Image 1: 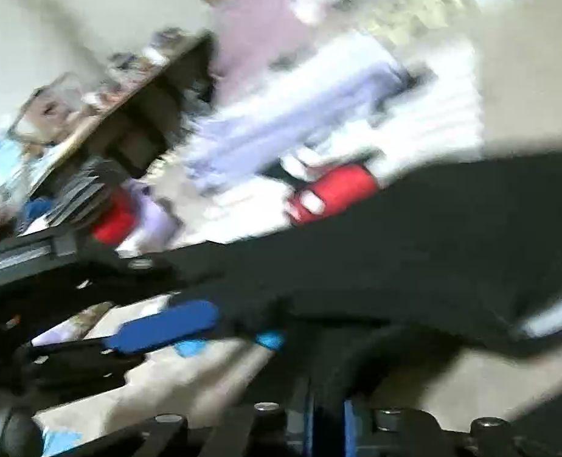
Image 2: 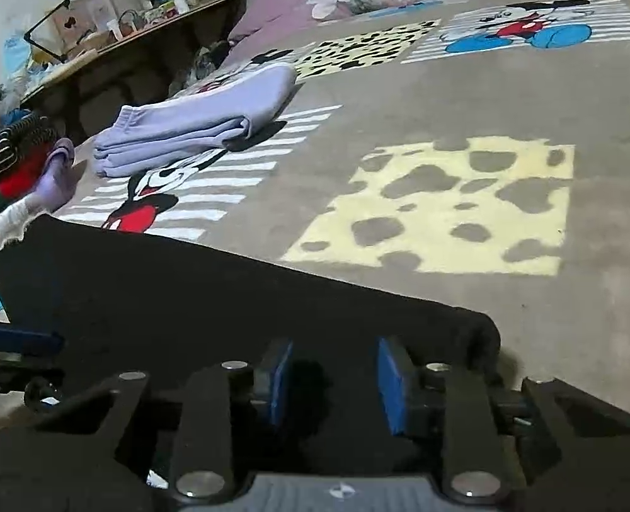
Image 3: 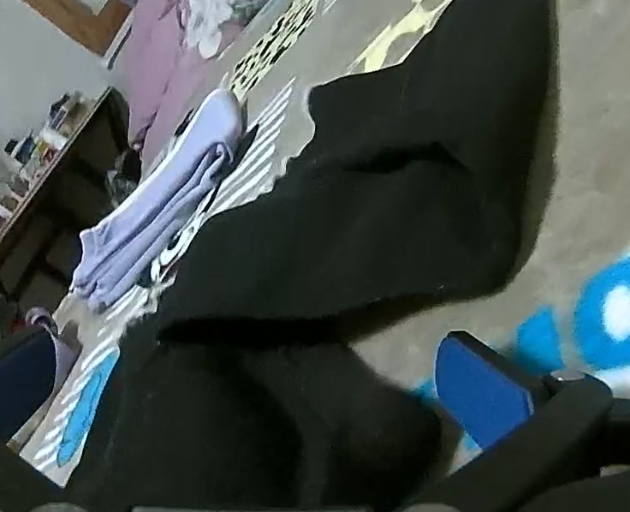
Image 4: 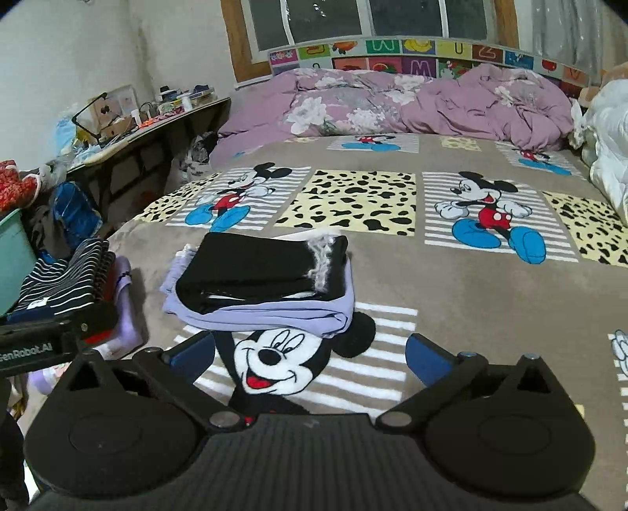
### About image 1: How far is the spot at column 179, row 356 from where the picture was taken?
11.7 inches

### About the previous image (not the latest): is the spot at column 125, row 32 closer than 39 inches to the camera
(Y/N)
N

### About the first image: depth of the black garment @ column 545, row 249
6.3 inches

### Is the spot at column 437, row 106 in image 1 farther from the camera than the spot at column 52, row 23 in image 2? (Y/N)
N

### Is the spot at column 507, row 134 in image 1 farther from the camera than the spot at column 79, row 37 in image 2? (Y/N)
N

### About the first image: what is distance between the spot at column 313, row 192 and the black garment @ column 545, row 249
8.6 inches

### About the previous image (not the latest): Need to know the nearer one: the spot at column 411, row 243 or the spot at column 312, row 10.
The spot at column 411, row 243

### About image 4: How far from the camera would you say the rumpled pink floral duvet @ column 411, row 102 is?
39.0 inches

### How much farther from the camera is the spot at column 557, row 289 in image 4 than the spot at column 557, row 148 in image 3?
5.1 inches

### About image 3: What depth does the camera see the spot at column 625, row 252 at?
5.7 inches

